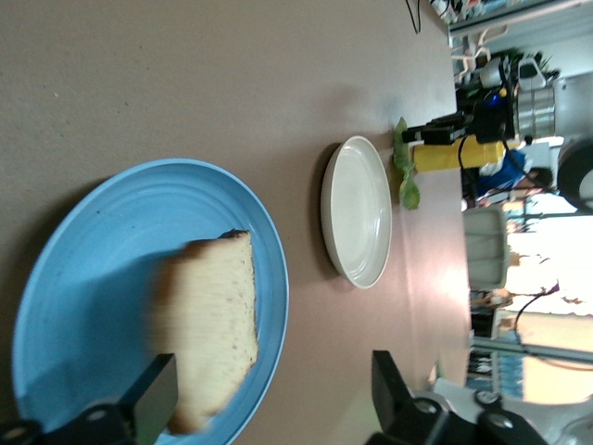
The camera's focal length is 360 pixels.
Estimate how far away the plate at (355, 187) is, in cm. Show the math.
True size: about 20.1 cm
Opposite edges: (356, 136), (356, 286)
Size in pixels = 286 - 136 = 150 px
Distance from the camera = focal length * true size / size in pixels = 360 * 20.1 / 150 = 48.2 cm
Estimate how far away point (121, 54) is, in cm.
22.0
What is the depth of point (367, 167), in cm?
54.4
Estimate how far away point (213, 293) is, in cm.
19.0
